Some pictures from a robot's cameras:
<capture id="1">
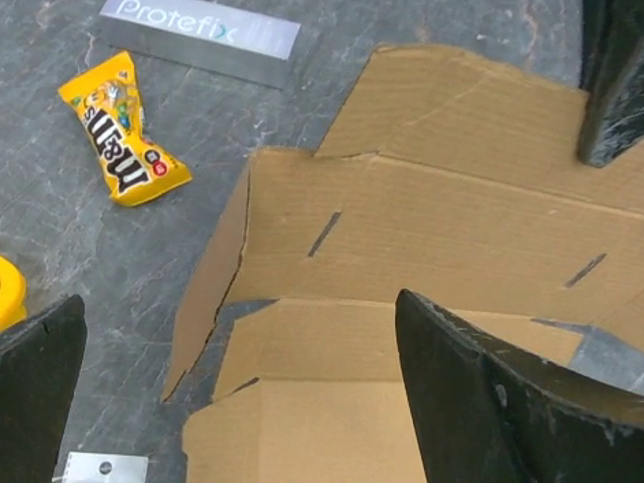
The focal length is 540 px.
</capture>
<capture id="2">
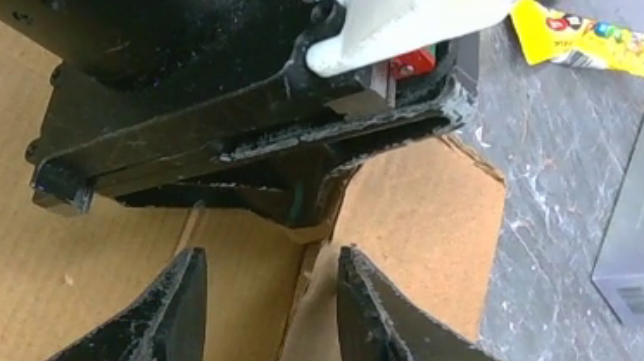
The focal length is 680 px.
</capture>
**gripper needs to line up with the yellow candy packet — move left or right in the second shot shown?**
Right.

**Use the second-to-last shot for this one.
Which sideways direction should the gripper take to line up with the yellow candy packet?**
Left.

